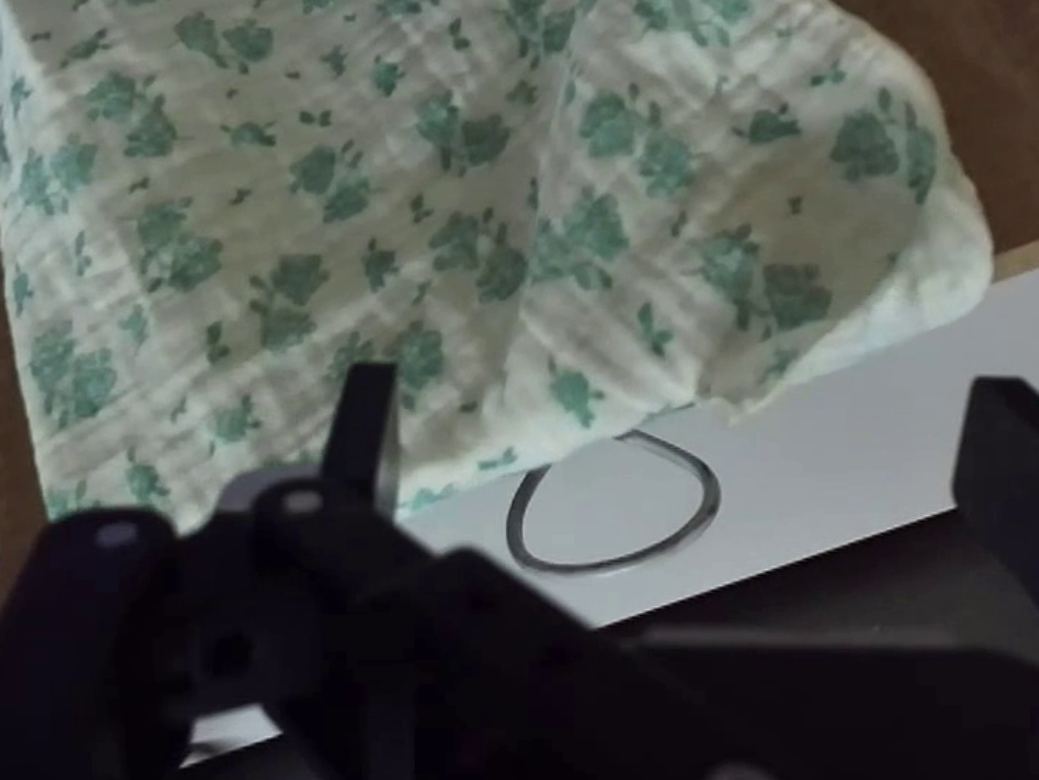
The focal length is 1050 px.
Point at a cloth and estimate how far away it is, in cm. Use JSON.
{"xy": [442, 114], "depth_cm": 25.7}
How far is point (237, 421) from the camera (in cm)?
22.4
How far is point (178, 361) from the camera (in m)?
0.23
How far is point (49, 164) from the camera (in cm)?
25.8
